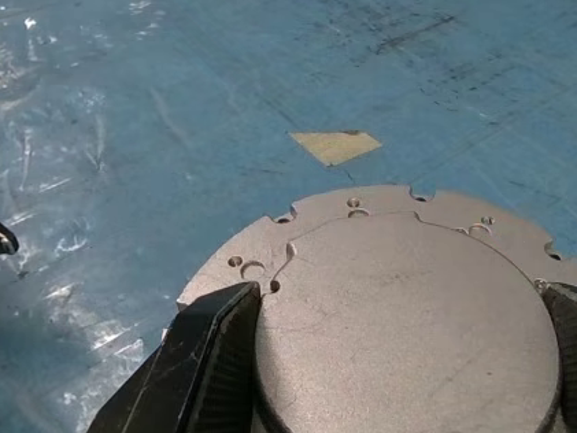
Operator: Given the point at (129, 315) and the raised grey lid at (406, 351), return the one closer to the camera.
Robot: The raised grey lid at (406, 351)
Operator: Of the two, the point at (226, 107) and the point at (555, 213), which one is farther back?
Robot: The point at (226, 107)
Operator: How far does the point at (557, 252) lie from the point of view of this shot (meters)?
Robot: 0.111 m
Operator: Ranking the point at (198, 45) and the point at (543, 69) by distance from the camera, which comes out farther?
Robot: The point at (198, 45)
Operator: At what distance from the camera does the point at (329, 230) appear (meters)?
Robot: 0.112 m
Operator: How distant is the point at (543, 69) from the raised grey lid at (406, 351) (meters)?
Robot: 0.195 m
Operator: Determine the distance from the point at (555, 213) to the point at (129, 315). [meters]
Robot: 0.138 m
